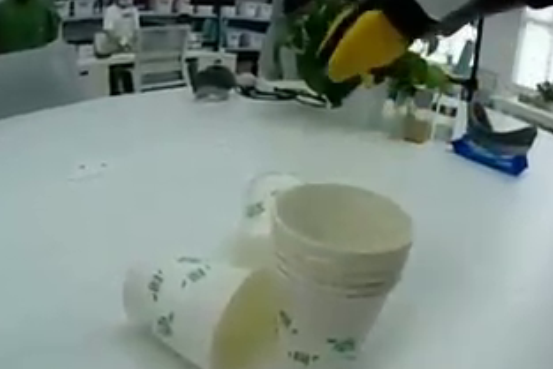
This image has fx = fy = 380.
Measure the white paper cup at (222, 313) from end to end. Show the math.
True size ≈ 8.9 cm
Edge pixels: (154, 265), (271, 348)
Size in pixels = √((271 - 154)² + (348 - 265)²) = 143 px
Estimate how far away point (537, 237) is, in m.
0.431
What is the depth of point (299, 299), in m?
0.182
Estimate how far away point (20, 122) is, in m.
0.746
